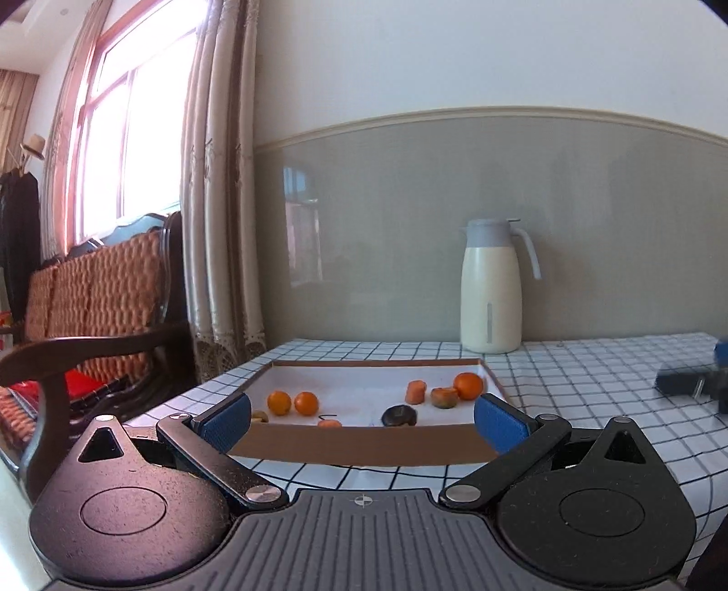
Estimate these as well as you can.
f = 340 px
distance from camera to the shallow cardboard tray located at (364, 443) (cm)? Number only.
31.4
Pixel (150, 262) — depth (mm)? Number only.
867
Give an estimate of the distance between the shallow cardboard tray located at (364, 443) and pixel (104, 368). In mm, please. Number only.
1041
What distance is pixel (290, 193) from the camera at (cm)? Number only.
86.9
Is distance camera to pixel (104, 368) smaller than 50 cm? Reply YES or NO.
NO
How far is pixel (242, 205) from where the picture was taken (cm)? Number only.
81.3
